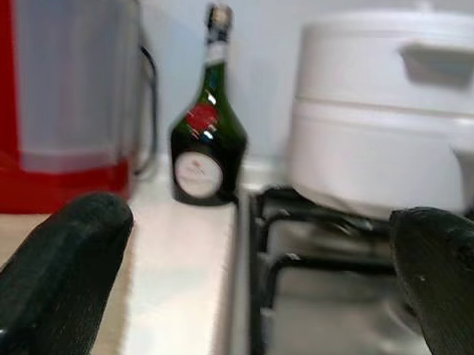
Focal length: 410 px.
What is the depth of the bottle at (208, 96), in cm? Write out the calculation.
True size: about 22.8 cm
Endpoints: (208, 12), (208, 205)
Size in pixels = 205 - 12 = 193 px
Depth = focal length * true size / size in pixels = 410 * 22.8 / 193 = 48.4 cm
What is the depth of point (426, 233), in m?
0.085
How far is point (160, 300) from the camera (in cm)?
26.8
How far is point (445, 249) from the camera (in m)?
0.077
